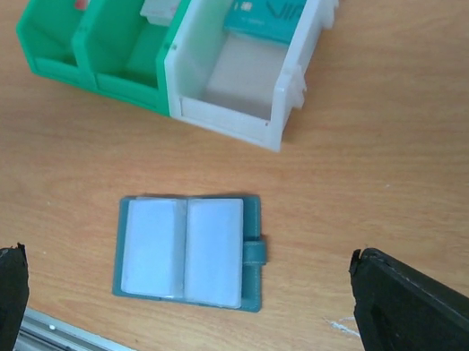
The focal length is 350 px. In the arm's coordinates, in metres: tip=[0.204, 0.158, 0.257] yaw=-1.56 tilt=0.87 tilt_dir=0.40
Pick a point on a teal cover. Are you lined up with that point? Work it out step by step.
Teal cover: at (255, 245)
Going straight down, the gripper lands at: (304, 264)
Error right in the image ≈ -0.039 m
Error up in the image ≈ 0.016 m
Image right, in the arm's axes = (cos(yaw), sin(yaw)) = (cos(-1.56), sin(-1.56)) = (0.011, -1.000)
Image up, in the arm's axes = (-sin(yaw), cos(yaw)) = (1.000, 0.011)
Move = error right × image right + error up × image up = -0.039 × (0.011, -1.000) + 0.016 × (1.000, 0.011) = (0.016, 0.039) m
Goal = tip + move = (0.204, 0.158) + (0.016, 0.039) = (0.220, 0.197) m
Length of the move = √(0.016² + 0.039²) = 0.042 m
Lined up (within 0.02 m)? 0.042 ≥ 0.02, so no
